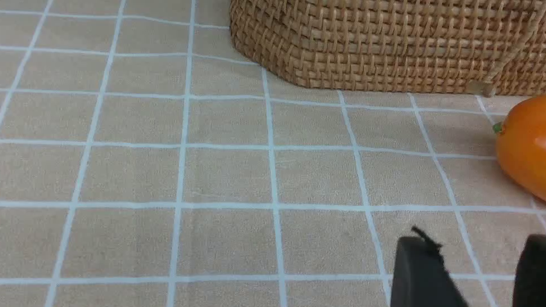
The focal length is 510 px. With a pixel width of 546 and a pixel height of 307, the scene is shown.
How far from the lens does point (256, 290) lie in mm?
226

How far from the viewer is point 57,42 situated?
0.327 meters

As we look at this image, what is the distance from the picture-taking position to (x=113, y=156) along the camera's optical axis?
267 mm

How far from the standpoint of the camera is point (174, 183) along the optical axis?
0.856 feet

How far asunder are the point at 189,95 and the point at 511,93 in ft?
0.689

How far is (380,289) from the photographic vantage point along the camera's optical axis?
0.772 feet

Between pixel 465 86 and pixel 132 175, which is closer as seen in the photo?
pixel 132 175

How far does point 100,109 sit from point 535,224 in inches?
9.82

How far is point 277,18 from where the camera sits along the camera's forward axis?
298mm

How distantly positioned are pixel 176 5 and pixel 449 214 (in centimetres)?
24.2

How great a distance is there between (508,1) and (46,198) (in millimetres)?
263

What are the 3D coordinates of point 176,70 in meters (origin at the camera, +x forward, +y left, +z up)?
(0.325, 0.062, 0.053)

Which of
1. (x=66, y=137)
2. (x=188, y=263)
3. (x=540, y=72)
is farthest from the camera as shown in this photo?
(x=540, y=72)

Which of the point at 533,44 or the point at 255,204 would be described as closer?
the point at 255,204

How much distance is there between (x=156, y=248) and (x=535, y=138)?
194 millimetres

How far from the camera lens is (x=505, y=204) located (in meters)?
0.285

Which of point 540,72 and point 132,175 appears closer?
point 132,175

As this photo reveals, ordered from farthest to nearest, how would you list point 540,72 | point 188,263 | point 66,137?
1. point 540,72
2. point 66,137
3. point 188,263

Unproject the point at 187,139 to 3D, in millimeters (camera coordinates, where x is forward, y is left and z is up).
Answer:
(284, 48, 8)

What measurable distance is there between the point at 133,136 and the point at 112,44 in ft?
0.288

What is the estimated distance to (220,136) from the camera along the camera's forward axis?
289mm

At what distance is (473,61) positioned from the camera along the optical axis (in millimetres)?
311

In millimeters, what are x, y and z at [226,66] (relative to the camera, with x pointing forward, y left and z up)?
(334, 30, 57)
